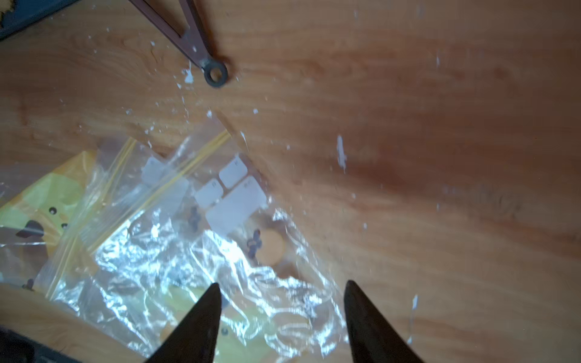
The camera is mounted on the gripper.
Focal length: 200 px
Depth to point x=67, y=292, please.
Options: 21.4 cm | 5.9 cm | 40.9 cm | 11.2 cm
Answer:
21.4 cm
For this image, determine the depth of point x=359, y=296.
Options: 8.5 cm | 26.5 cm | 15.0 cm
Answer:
8.5 cm
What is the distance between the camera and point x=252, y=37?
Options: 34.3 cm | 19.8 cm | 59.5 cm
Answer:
19.8 cm
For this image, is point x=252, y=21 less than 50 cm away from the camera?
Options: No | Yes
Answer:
Yes
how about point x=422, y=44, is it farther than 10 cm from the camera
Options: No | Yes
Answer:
Yes
